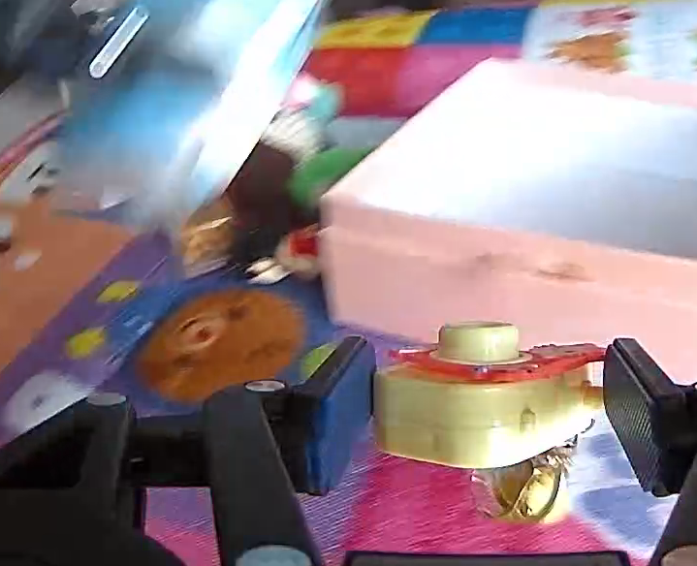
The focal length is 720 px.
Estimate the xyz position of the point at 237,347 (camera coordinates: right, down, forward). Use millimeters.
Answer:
(-53, 31, 341)

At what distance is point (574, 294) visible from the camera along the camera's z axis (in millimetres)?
267

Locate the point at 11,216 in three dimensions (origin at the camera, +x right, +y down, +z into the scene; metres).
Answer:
(-0.240, -0.038, 0.470)

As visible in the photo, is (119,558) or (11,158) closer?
(119,558)

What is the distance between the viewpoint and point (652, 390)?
0.331ft

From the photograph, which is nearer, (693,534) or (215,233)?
(693,534)

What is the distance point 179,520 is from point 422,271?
0.462ft

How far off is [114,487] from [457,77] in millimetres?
539

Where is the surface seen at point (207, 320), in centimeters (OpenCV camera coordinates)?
(-7.1, 2.0, 36.1)

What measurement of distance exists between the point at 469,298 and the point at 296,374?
8.6cm

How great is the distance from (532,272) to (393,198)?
0.352ft

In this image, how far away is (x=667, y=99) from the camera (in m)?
0.384

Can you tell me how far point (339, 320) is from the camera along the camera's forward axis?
0.343 metres

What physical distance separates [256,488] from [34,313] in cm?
34.4

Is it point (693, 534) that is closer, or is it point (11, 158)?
point (693, 534)

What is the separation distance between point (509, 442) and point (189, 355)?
9.58 inches

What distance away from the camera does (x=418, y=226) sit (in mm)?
289

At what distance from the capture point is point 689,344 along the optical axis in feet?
0.834

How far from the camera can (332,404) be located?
10.7 cm

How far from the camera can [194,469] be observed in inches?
3.71

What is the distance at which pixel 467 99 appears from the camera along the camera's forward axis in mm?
417

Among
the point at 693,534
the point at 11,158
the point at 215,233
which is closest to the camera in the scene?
the point at 693,534

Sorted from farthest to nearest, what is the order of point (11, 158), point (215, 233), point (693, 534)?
point (11, 158) > point (215, 233) > point (693, 534)
